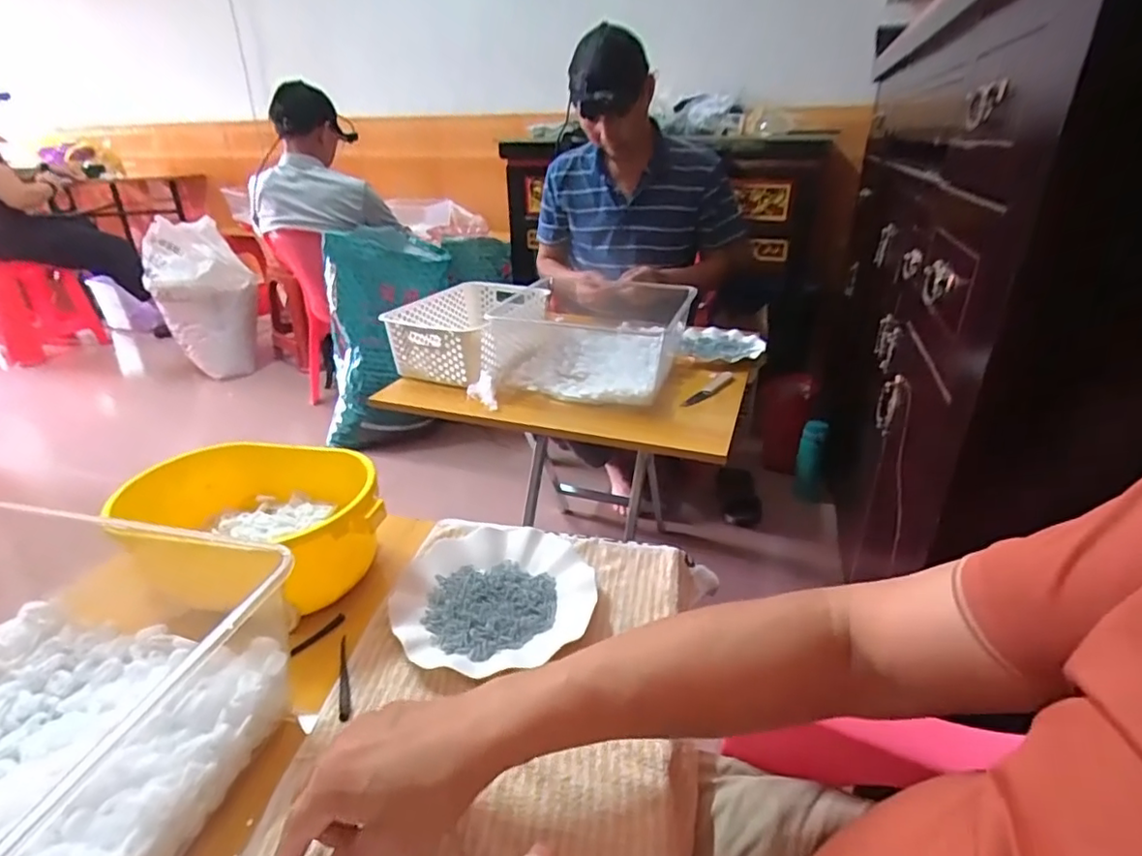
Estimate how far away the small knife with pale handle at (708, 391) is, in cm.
103.6
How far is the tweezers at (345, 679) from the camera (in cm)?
48.1
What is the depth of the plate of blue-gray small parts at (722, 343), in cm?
121.9
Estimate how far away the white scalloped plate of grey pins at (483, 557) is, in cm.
55.5
